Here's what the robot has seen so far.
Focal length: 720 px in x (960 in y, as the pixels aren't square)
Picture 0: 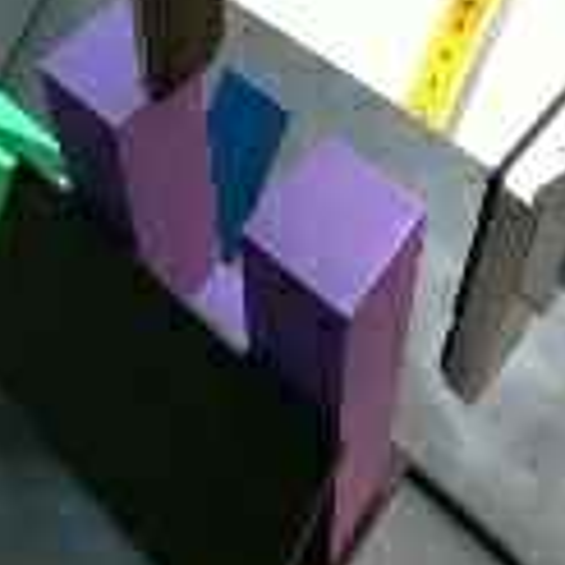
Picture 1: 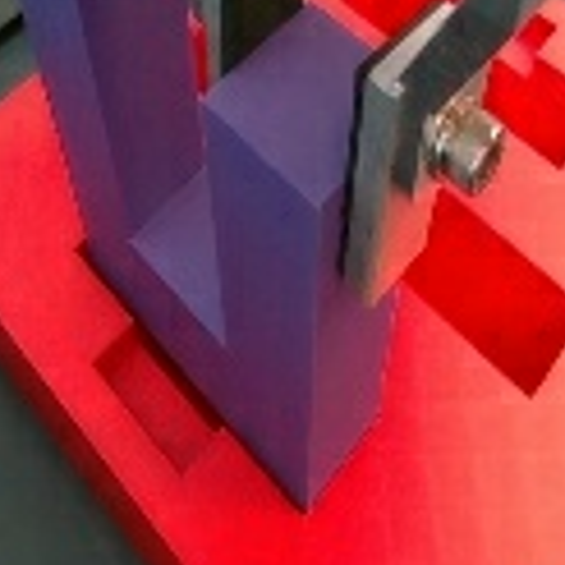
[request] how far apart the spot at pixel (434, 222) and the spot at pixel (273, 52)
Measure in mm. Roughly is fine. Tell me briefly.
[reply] About 134 millimetres apart.
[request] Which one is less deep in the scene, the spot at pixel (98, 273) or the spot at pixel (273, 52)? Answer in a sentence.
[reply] The spot at pixel (273, 52) is the nearer one.
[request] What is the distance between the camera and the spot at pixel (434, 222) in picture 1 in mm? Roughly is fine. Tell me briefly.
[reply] About 265 millimetres from the camera.
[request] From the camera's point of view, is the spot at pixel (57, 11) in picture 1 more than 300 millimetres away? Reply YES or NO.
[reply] NO.
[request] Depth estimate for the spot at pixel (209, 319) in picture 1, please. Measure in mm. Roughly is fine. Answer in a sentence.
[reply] That's 193 millimetres.
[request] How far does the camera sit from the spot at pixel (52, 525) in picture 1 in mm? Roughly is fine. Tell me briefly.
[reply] Roughly 249 millimetres from the viewpoint.
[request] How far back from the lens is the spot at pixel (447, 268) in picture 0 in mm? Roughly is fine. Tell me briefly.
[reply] Estimated at 465 millimetres.
